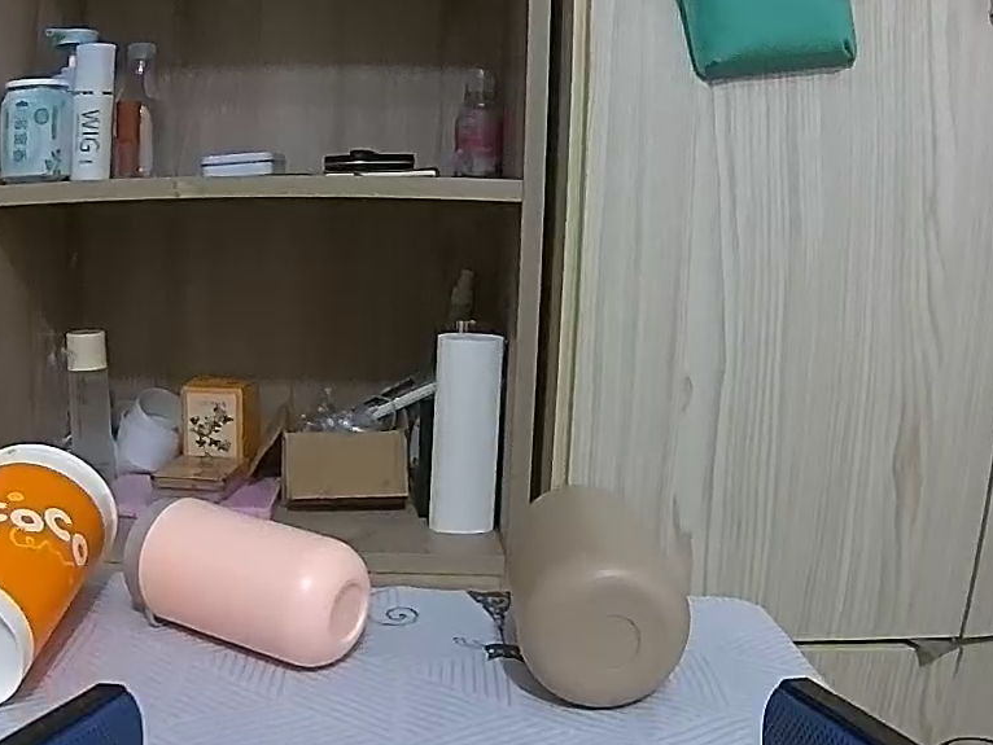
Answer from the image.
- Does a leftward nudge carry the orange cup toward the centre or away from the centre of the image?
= away from the centre
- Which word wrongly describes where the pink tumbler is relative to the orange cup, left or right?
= left
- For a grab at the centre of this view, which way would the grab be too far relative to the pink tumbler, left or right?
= right
